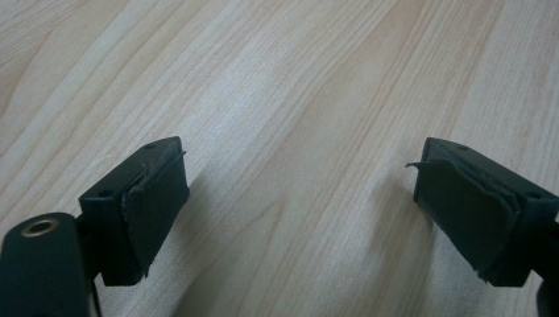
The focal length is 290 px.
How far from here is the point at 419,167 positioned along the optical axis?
0.09 m

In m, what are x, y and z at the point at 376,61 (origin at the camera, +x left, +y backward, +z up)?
(-0.043, -0.126, 0.043)

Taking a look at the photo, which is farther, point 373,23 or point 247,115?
point 373,23

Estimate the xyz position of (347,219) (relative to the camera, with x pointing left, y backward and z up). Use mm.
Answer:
(-23, -98, -21)

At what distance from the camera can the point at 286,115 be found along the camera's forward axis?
114mm

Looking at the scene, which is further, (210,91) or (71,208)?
(210,91)

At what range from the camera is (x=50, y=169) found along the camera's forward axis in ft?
0.34

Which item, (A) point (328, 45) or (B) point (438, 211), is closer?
(B) point (438, 211)

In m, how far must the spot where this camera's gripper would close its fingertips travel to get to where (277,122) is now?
0.02

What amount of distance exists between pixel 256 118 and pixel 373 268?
0.225 ft

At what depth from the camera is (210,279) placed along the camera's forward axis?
9.0 centimetres

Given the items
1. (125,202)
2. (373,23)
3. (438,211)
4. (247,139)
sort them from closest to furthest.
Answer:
(125,202)
(438,211)
(247,139)
(373,23)

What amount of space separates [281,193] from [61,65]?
11.3 cm

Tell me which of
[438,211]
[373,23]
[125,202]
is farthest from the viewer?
[373,23]

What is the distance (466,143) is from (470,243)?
5.4 cm

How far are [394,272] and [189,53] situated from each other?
12.0cm

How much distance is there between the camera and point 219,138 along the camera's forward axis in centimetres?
11.0

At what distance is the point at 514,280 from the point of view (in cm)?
6.3

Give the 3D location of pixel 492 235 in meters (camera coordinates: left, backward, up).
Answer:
(-0.047, -0.063, -0.017)

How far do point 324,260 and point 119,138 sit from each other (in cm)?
8.9

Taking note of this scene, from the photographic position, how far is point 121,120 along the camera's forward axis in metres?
0.11

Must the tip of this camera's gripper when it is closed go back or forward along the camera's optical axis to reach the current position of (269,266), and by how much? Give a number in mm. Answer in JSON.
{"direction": "back", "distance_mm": 20}

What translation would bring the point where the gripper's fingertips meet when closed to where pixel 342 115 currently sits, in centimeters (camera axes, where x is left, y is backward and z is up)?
(-1.5, -0.3, 1.9)

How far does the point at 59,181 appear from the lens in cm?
10.3

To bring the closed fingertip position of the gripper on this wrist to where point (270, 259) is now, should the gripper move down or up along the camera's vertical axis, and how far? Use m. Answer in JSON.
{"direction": "down", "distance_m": 0.031}

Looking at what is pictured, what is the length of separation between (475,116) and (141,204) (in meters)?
0.12

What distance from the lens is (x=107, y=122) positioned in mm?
113
